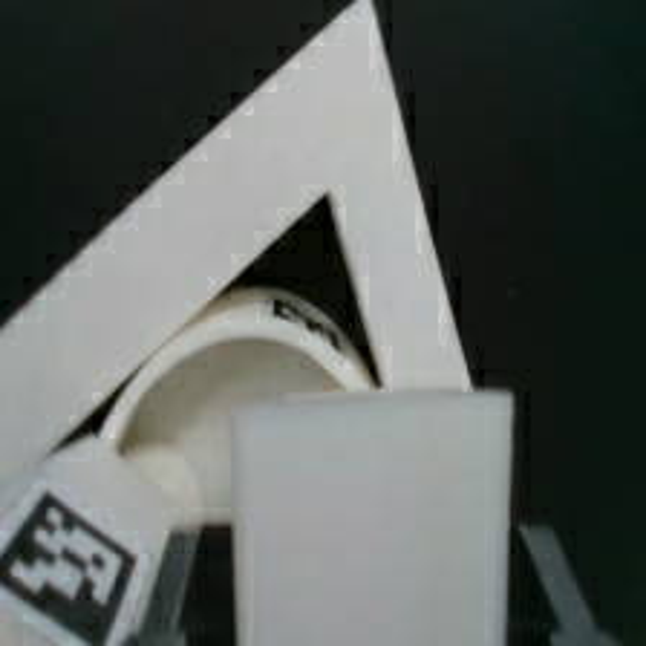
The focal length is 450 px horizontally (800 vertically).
Could you tell me how far apart point 200,64 and the tagged leg at pixel 73,549 really are in centimetres?
8.3 centimeters.

Give the depth of point 237,252 relative to the camera. Use centimetres.
11.5 centimeters.

Could you estimate how far the tagged leg at pixel 73,549 is from the camera in centimetres?
10.5 centimeters.

How far is it from point 621,344 over to point 457,165 in centimetres?
6.7 centimeters.

Which is nearer to the camera, would you say: point 38,387 or point 194,405?
Point 38,387.

Distance, point 237,252 to point 448,85 in centimetres?
7.5 centimeters.

Distance of point 457,165 from the lens in centimetres?
14.6 centimeters.

How far does the camera sit from point 200,64 in centimetres?
13.8 centimeters.

